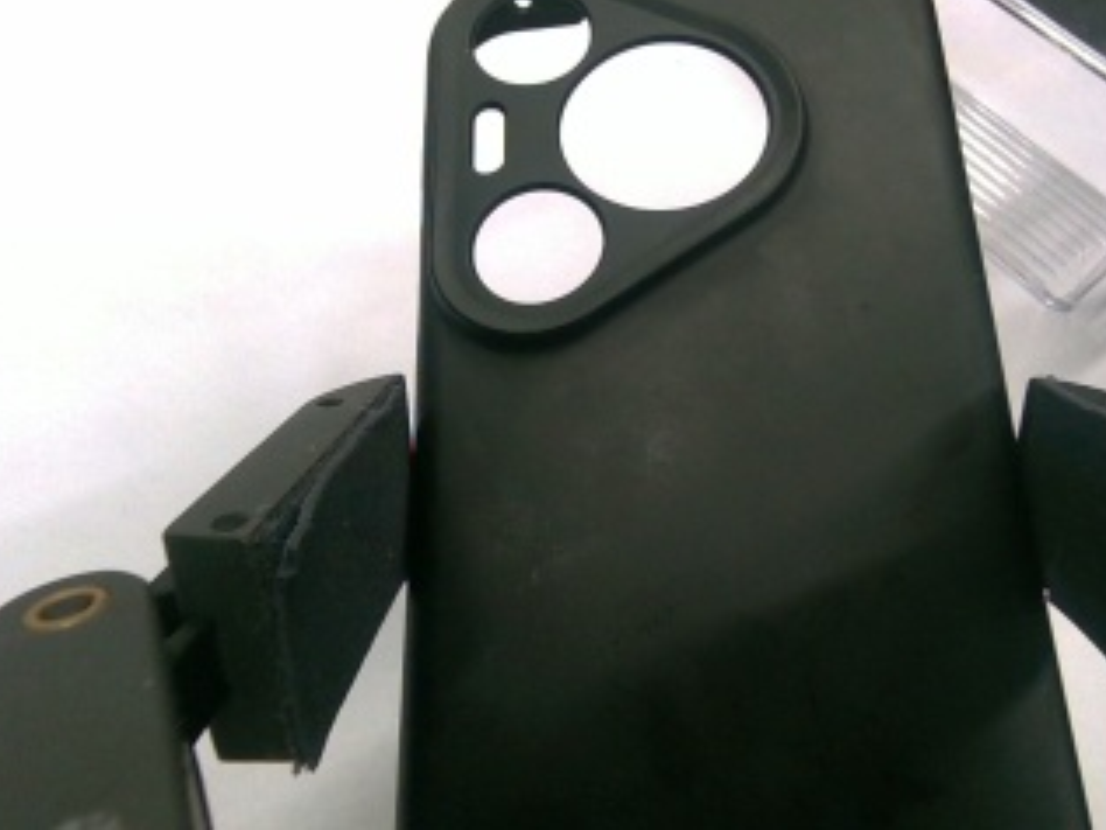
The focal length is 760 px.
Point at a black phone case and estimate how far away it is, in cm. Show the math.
Position in the image: (729, 632)
Edge pixels: (421, 409), (1006, 409)
Apparent span = 1006 - 421 = 585 px
Real span ~ 7.4 cm
Distance from the camera = focal length * real span / apparent span = 760 * 7.4 / 585 = 9.6 cm
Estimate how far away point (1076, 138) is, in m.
0.337
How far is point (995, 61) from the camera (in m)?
0.371
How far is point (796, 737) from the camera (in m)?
0.084
